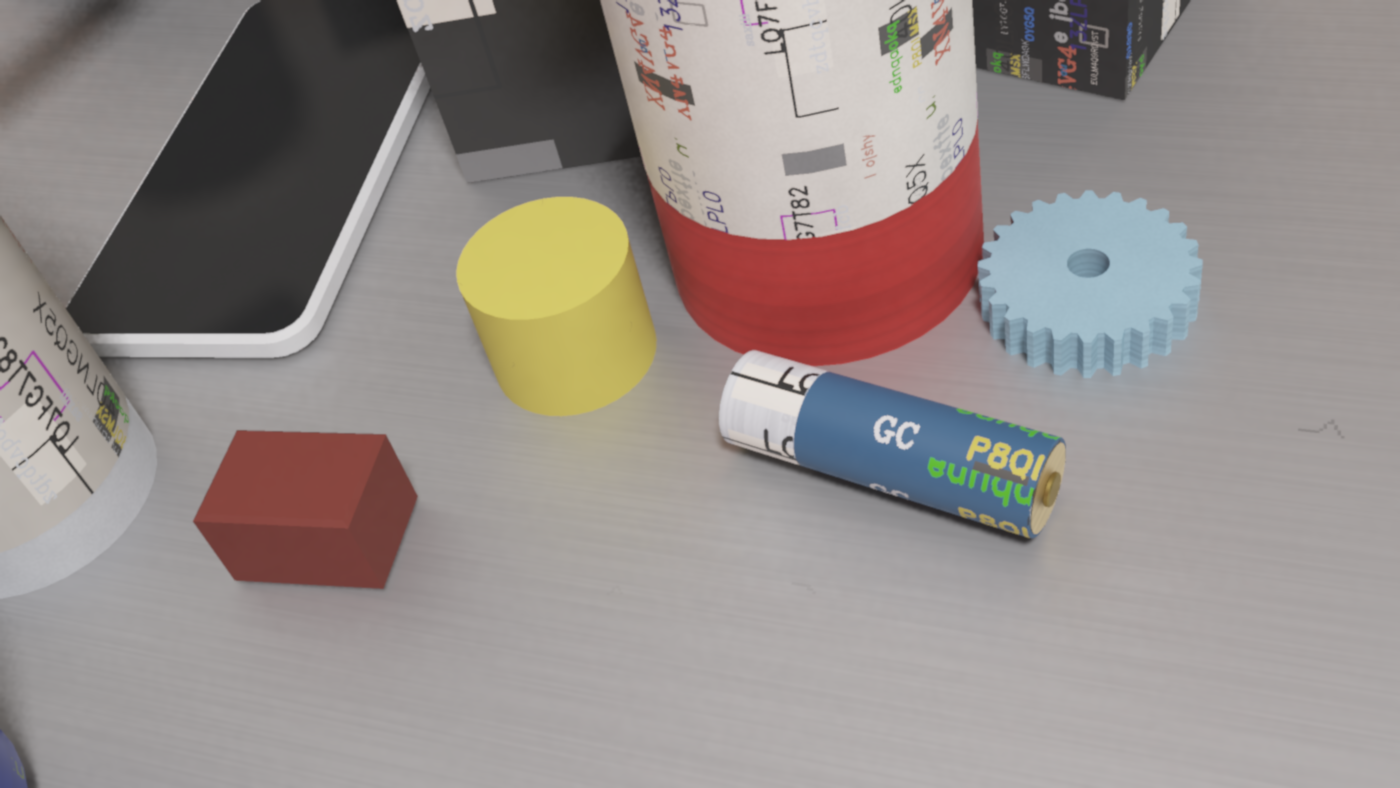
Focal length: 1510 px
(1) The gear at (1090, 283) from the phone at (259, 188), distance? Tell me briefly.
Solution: From the gear at (1090, 283) to the phone at (259, 188) it is 22.6 centimeters.
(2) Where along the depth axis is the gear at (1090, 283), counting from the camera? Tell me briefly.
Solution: Measured from the camera, the gear at (1090, 283) is 33.4 centimeters away.
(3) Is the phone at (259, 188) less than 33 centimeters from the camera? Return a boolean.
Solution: False
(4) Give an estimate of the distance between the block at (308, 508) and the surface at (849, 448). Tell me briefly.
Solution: The Euclidean distance from the block at (308, 508) to the surface at (849, 448) measures 11.2 centimeters.
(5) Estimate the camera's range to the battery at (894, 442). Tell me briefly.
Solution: The battery at (894, 442) appears at a camera distance of 30.5 centimeters.
